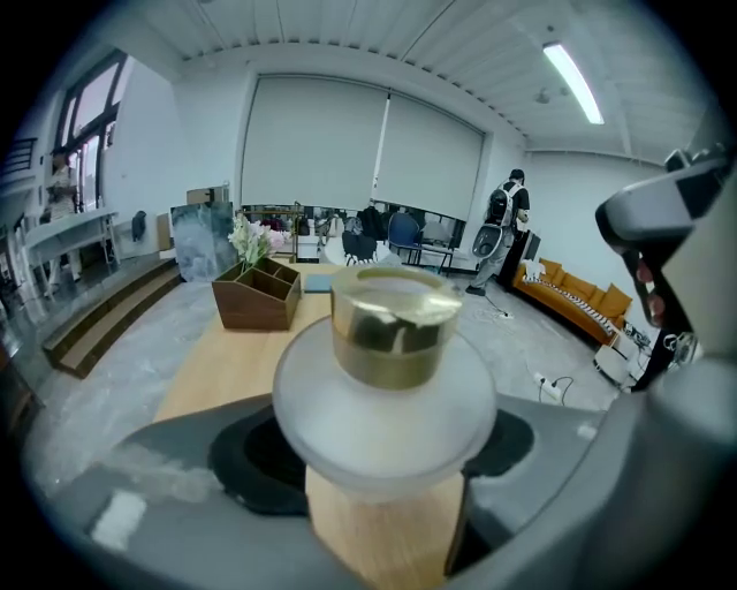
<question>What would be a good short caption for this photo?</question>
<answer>Fisheye view of a gripper in a bright room</answer>
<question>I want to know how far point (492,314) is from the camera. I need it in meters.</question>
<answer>approx. 1.57 m</answer>
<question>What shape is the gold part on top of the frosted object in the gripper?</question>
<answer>It is a short, round cylinder.</answer>
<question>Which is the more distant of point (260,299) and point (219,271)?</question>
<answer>point (219,271)</answer>
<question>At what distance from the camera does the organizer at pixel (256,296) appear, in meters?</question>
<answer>approx. 0.30 m</answer>
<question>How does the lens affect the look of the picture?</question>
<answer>Strong fisheye distortion with dark corners</answer>
